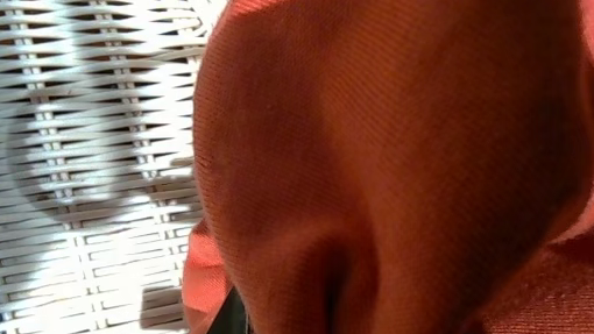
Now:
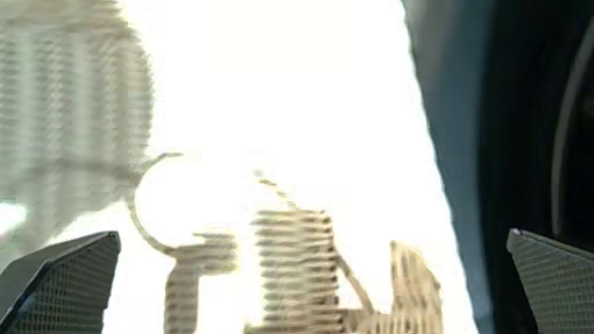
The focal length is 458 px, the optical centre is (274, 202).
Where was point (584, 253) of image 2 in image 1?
on the gripper
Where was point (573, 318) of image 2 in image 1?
on the gripper
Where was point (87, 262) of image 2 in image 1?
on the gripper
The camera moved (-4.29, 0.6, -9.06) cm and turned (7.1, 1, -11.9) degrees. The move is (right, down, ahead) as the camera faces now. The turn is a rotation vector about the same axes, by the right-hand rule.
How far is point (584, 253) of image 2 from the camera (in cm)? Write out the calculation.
In image 1: it moves with the camera, so can't triangulate
Depth ~ 8.2 cm
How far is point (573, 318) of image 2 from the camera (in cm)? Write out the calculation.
In image 1: it moves with the camera, so can't triangulate
Depth ~ 8.5 cm
